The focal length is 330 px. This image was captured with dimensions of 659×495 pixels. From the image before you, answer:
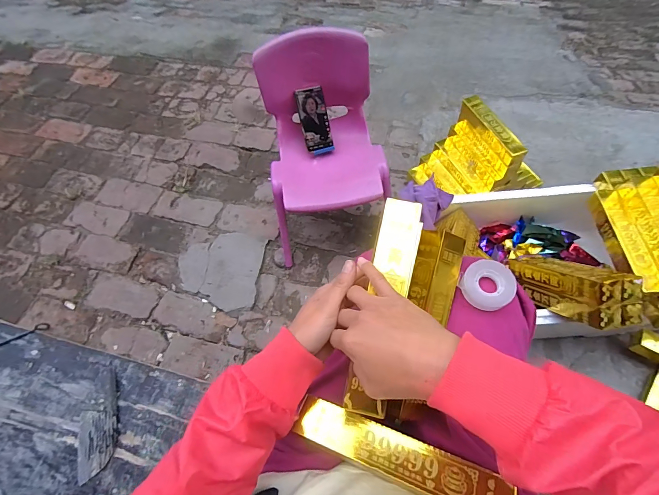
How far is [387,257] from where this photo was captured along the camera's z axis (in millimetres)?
368

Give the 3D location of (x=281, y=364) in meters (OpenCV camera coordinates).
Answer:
(-0.047, 0.116, 0.330)

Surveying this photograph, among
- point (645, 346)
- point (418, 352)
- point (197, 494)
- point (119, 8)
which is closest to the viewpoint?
point (418, 352)

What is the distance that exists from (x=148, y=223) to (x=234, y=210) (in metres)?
0.285

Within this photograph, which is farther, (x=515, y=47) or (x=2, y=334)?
(x=515, y=47)

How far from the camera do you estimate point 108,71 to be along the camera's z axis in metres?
1.473

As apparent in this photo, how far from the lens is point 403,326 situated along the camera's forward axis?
27.4 cm

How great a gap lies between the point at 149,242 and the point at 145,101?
66.7 centimetres

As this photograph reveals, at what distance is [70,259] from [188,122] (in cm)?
64.1

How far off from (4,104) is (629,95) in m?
2.516

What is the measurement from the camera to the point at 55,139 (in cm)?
132.5

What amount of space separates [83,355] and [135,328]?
0.141 m

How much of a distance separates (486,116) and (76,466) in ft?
4.309

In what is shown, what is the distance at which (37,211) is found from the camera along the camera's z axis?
1.181 m

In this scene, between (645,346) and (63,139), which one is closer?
(645,346)

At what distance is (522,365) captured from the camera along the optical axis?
23.1cm

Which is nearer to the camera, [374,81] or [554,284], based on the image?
[554,284]

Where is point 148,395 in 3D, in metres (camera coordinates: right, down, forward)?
(-0.463, 0.378, 0.864)

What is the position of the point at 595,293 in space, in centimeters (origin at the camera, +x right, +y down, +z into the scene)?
(45.0, 7.7, 54.3)

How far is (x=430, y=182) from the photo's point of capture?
2.649 ft

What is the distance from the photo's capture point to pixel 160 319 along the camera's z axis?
97.2 centimetres

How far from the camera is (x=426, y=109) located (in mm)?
1190

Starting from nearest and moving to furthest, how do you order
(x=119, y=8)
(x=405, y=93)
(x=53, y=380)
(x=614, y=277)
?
(x=614, y=277)
(x=53, y=380)
(x=405, y=93)
(x=119, y=8)
